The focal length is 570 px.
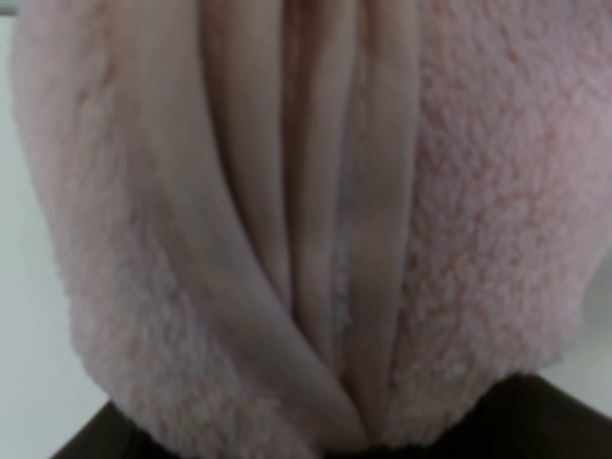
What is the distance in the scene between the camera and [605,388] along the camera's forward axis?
15.9 centimetres

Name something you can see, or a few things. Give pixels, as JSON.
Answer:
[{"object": "towel", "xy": [306, 220]}]
